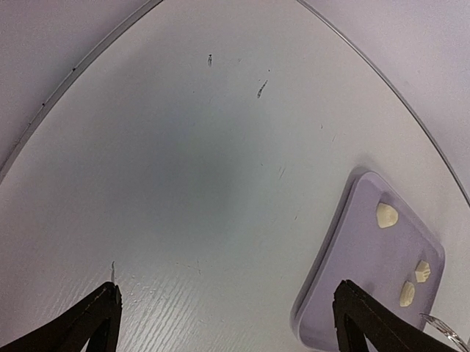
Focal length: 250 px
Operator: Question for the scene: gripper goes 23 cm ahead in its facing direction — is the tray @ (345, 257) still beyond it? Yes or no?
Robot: No.
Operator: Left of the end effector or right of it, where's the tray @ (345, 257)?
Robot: Right.
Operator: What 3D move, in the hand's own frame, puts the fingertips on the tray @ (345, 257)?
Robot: Right 13.4 cm, down 10.7 cm, forward 12.4 cm.
